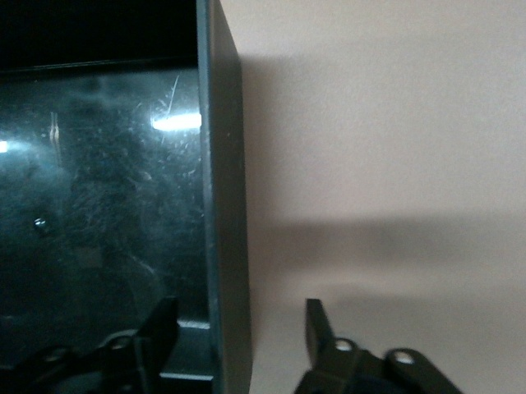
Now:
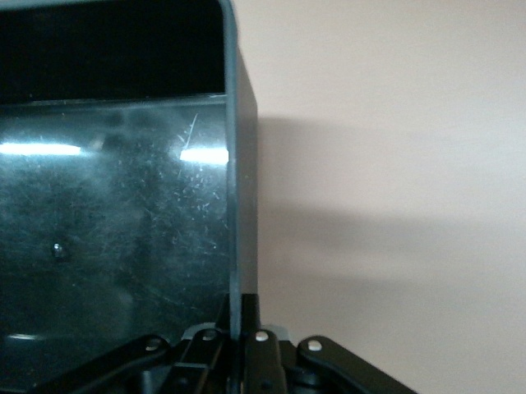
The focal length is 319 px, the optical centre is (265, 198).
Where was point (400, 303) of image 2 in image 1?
out of view
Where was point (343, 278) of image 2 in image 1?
out of view
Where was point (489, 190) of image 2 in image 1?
out of view
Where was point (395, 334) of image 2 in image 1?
out of view
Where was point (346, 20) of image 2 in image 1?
out of view
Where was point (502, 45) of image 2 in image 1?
out of view
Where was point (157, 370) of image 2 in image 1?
on the gripper
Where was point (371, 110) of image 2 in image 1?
out of view
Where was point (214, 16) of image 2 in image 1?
out of view
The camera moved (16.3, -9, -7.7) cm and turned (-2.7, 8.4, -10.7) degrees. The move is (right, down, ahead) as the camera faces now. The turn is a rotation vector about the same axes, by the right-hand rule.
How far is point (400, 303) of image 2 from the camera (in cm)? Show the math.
Same point in image 1: out of view, so can't triangulate
Depth ≈ 28.3 cm
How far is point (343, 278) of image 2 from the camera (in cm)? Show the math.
Same point in image 1: out of view, so can't triangulate
Depth ≈ 28.1 cm
